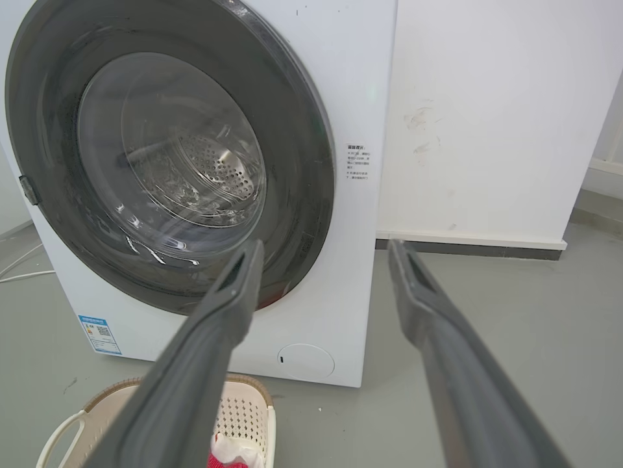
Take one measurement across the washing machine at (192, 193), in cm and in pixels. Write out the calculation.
Physical size ≈ 54.9 cm
Edges: (20, 193), (378, 193)
Size in the image = 378 − 20 = 358 px
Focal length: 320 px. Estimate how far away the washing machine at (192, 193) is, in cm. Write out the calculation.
Distance = focal length × physical size / size in the image = 320 × 54.9 / 358 = 49.1 cm
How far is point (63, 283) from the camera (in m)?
0.63
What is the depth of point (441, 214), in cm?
107.3
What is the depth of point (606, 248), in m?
1.15
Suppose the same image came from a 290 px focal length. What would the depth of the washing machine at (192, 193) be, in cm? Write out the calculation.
Distance = focal length × physical size / size in the image = 290 × 54.9 / 358 = 44.5 cm
